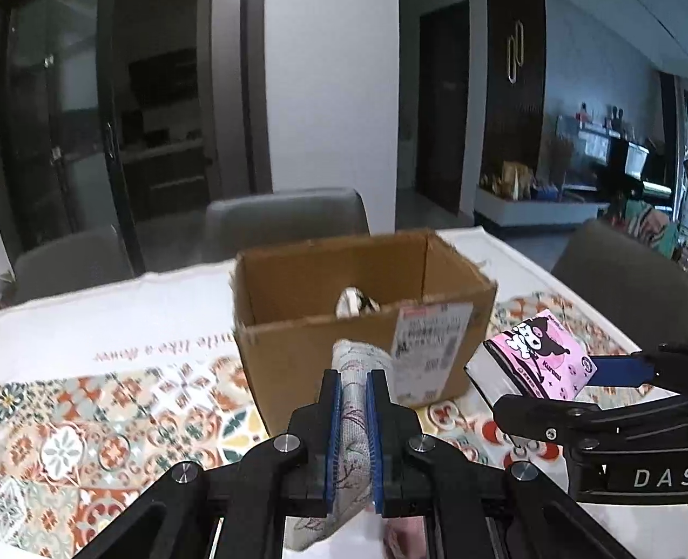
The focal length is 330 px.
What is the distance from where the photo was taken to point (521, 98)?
2164mm

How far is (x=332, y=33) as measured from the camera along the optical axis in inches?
44.11

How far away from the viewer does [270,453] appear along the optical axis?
0.239 feet

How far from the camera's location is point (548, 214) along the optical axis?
7.577 ft

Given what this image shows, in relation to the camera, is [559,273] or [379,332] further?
[559,273]

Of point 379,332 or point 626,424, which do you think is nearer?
point 626,424

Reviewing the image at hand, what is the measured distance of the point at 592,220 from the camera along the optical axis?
22.42 inches

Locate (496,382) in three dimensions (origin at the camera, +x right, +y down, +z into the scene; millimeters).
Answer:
(71, 47, 137)

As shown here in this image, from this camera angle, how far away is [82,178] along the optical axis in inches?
87.00

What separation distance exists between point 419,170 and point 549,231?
164.1 cm

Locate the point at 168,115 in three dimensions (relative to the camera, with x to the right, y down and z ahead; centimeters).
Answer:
(-183.9, -172.8, 282.0)

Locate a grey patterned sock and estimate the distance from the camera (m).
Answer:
[352, 442], 0.099 m

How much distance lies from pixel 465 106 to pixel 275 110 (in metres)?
1.972

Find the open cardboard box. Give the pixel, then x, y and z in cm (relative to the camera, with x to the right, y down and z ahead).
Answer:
(303, 339), at (-3.1, 4.6, 24.9)

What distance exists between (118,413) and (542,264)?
8.102ft

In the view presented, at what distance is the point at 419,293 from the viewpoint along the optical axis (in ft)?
1.435

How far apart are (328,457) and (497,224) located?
262.2 centimetres

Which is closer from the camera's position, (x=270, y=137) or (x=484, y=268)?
(x=484, y=268)

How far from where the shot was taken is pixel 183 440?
0.305 meters
